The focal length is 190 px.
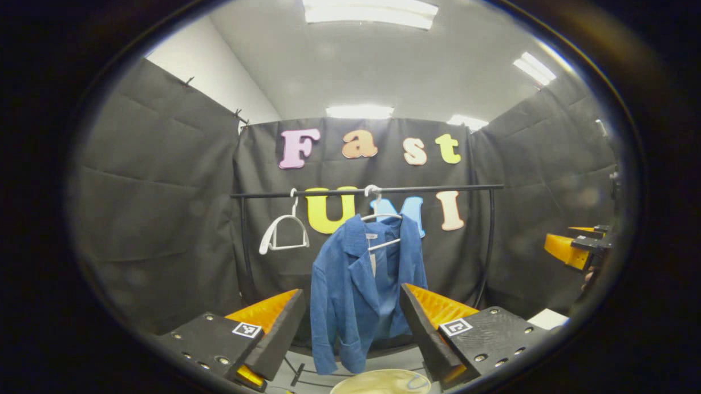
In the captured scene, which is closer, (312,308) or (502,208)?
(312,308)

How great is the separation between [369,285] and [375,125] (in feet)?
4.173

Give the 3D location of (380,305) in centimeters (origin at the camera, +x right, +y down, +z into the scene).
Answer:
(10.4, 42.2, 51.6)

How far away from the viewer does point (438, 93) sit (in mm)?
2410

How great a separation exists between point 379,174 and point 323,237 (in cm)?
61.7

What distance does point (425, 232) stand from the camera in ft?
3.808

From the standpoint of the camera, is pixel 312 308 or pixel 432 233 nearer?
pixel 312 308

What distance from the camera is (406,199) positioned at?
1225 mm

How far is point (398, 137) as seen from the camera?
4.274ft

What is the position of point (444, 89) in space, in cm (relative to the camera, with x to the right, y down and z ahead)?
(158.0, -206.3, 225.0)

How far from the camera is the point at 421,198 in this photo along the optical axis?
122.0 centimetres

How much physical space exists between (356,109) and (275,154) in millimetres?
2499

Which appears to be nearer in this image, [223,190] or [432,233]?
[223,190]

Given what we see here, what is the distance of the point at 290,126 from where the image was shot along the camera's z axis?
49.71 inches

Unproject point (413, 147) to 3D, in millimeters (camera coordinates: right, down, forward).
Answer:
(487, -433, 1293)

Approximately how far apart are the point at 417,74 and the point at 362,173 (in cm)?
228.3

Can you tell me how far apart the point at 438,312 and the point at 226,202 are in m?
1.246

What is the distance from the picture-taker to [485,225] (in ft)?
3.432

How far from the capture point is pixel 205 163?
32.93 inches

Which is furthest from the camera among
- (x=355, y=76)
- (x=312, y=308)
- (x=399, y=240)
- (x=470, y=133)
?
(x=355, y=76)

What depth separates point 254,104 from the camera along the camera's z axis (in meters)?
2.019

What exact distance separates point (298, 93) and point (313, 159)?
7.310 feet

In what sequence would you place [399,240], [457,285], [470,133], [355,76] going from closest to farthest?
[399,240], [457,285], [470,133], [355,76]
